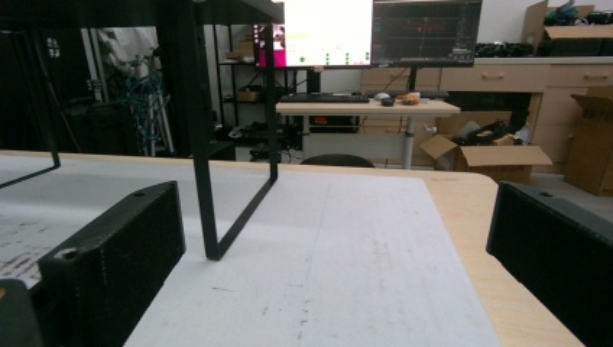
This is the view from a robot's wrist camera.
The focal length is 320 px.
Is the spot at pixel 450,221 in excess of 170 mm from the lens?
Yes
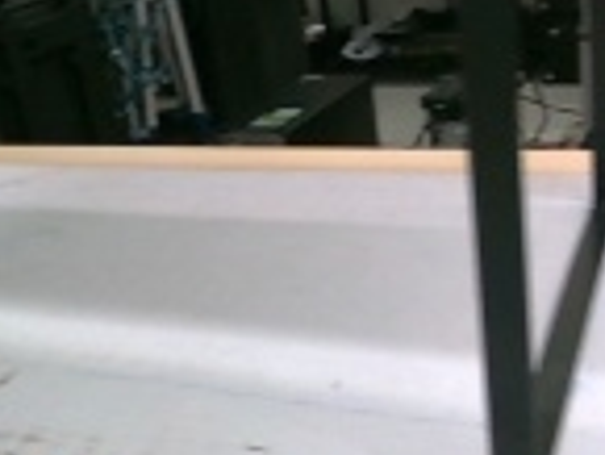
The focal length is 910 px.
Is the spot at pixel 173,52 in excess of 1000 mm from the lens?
Yes
